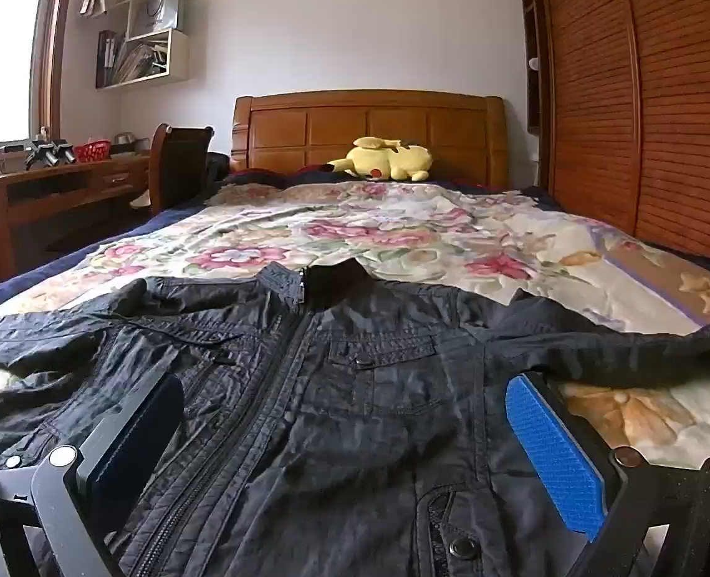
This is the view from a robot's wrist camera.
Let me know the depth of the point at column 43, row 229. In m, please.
Estimated at 1.208m.

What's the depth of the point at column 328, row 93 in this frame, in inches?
I'd estimate 69.5in.

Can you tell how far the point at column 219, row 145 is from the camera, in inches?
The point at column 219, row 145 sits about 75.5in away.

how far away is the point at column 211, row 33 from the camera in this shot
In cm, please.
About 175.5cm.

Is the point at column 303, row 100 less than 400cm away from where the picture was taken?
Yes.

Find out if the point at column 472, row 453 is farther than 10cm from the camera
Yes.

